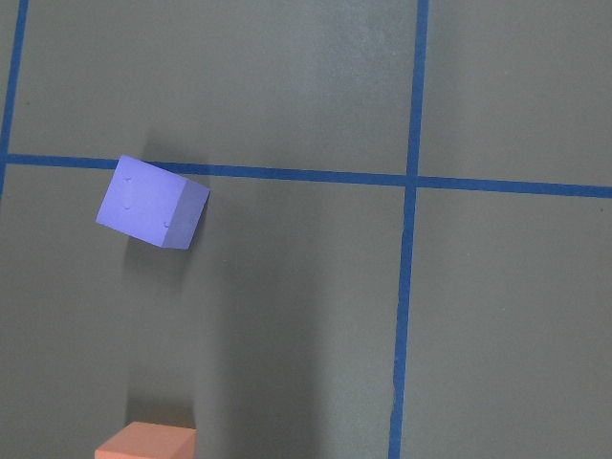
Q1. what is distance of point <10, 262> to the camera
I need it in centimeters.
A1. 43.0 cm.

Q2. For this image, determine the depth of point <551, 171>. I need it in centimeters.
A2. 39.2 cm or so.

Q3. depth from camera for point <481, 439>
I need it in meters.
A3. Looks like 0.382 m.

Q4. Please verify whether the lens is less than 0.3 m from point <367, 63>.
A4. Nope.

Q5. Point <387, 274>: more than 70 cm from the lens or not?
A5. Nope.

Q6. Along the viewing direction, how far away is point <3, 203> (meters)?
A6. Looks like 0.434 m.

